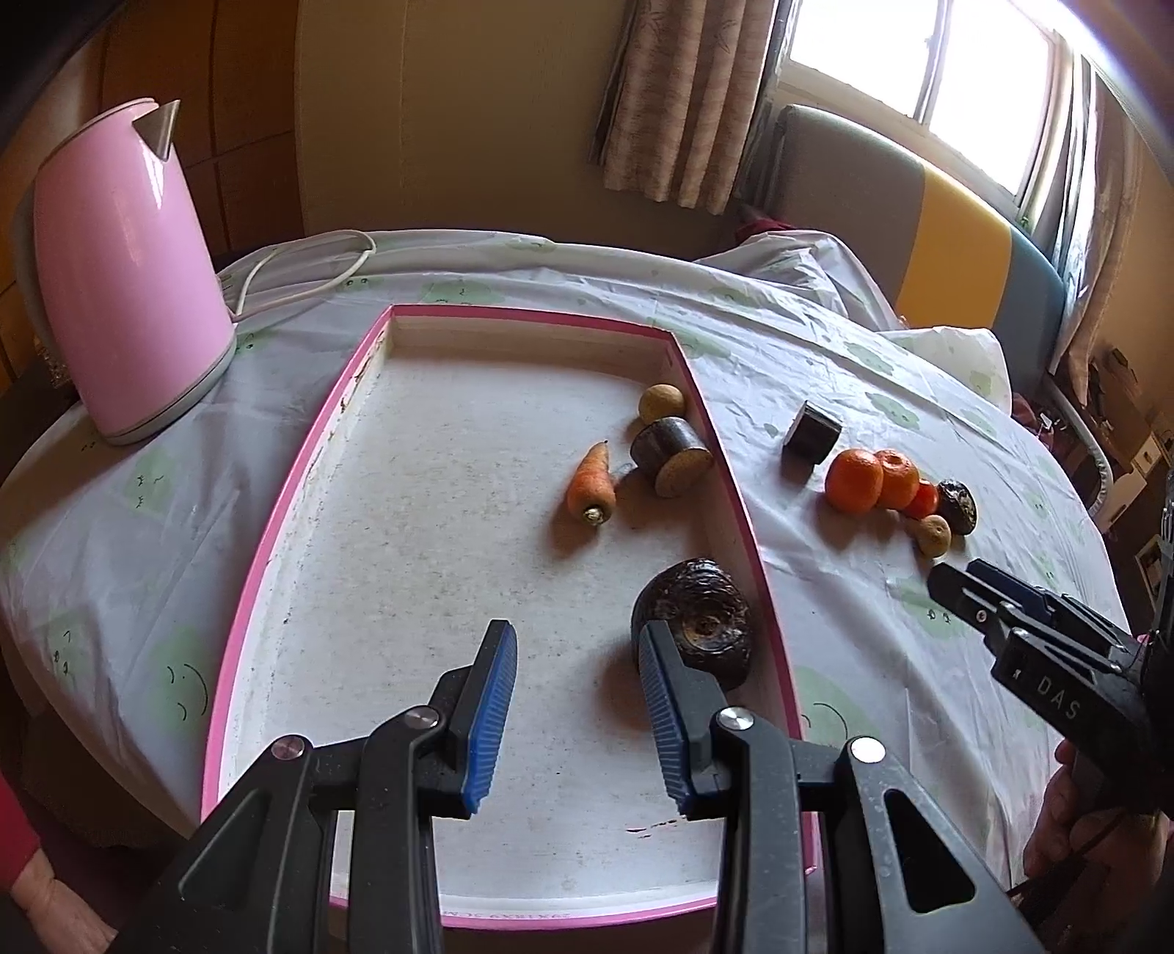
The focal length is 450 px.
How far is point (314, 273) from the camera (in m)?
0.346
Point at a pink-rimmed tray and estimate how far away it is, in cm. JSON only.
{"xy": [417, 521], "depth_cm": 18.7}
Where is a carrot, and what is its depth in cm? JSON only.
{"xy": [588, 494], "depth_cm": 18.7}
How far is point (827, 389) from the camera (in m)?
0.330
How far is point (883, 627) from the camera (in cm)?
18.9
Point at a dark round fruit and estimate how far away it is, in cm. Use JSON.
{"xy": [955, 501], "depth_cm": 24.0}
